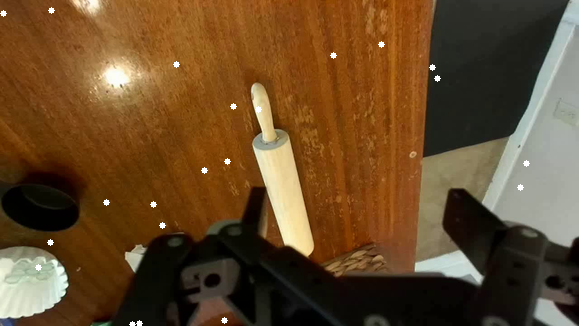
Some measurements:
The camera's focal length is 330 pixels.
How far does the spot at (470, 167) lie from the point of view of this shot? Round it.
194 cm.
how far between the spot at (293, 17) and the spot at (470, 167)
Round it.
183 cm.
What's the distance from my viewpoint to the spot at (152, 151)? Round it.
50 cm.
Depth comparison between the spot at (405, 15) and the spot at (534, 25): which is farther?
The spot at (534, 25).
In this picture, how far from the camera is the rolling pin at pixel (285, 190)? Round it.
54 cm.
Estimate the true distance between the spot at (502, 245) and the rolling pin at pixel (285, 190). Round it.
44 cm.
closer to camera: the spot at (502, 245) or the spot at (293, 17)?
The spot at (502, 245).
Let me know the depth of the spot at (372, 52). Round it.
50 cm.
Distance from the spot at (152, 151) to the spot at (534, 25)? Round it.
169 cm.
